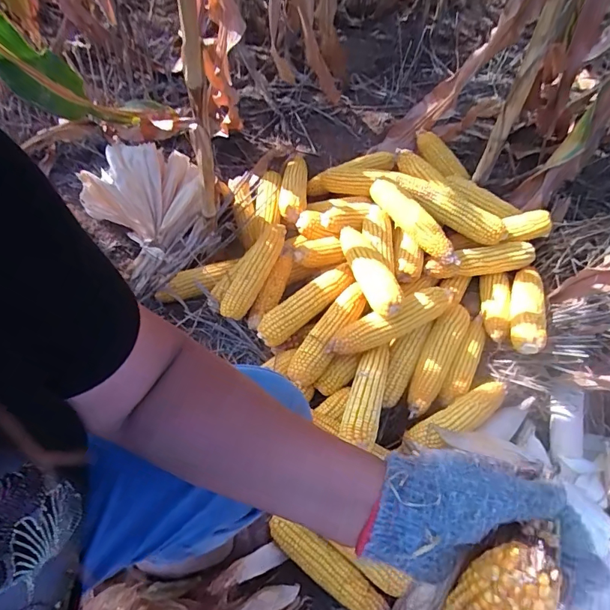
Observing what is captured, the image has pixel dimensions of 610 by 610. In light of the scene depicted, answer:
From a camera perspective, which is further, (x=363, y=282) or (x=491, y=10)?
(x=491, y=10)

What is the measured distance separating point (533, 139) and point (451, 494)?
3.807ft

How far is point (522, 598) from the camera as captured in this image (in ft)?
0.84

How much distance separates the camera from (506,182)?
1.07 metres

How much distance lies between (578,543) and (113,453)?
35.3 centimetres

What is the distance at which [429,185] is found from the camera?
89.9 centimetres

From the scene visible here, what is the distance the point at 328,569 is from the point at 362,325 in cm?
37.7

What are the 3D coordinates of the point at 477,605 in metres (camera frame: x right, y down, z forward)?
(0.106, 0.184, 0.273)

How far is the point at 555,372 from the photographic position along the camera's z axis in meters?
0.79

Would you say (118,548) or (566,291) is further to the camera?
(566,291)

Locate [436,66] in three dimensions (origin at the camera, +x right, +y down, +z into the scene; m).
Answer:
(0.391, -0.710, 1.329)

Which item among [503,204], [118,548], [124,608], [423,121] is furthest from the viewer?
[423,121]

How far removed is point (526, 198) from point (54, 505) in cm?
108.6

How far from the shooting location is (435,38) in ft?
4.86

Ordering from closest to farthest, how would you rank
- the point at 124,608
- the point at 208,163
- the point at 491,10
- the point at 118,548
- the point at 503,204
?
the point at 118,548, the point at 124,608, the point at 208,163, the point at 503,204, the point at 491,10

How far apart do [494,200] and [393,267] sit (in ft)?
0.94

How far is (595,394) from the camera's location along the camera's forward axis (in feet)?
2.90

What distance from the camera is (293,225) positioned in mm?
972

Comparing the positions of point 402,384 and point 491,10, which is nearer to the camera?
point 402,384

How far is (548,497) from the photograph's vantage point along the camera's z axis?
30.0 centimetres

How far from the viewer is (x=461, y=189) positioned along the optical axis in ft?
3.15

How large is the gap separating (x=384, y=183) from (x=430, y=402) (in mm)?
432

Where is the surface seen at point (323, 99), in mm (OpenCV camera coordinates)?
(49, -547, 1188)
